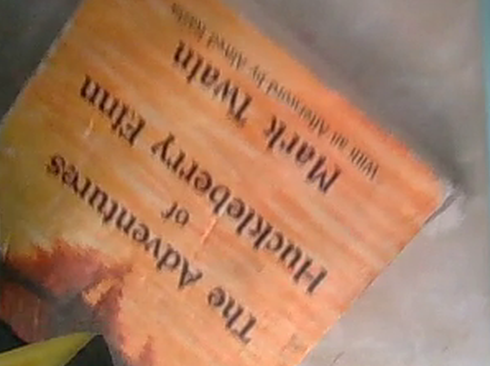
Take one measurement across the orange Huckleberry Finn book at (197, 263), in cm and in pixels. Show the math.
Actual size ≈ 10.6 cm
Endpoints: (17, 99), (300, 358)
Size in the image = √((300 − 17)² + (358 − 99)²) = 384 px
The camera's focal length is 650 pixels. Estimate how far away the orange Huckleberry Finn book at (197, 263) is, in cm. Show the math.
Depth = focal length × actual size ÷ size in the image = 650 × 10.6 ÷ 384 = 17.9 cm
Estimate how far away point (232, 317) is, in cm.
17.9
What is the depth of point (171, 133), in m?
0.17
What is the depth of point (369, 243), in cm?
17.1
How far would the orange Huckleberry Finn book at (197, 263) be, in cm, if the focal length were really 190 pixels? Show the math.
Depth = focal length × actual size ÷ size in the image = 190 × 10.6 ÷ 384 = 5.2 cm
